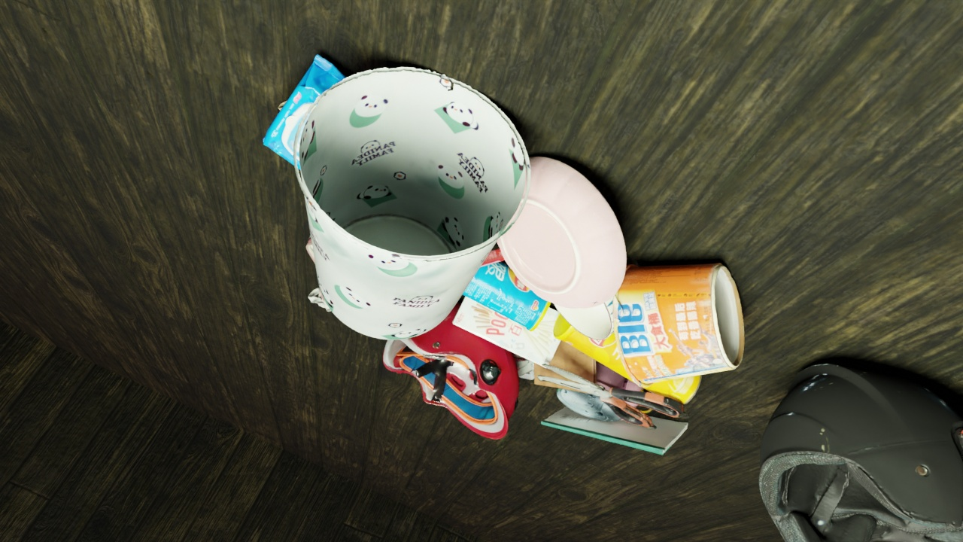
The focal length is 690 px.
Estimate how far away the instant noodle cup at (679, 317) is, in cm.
81.0
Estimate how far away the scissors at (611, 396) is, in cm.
101.5
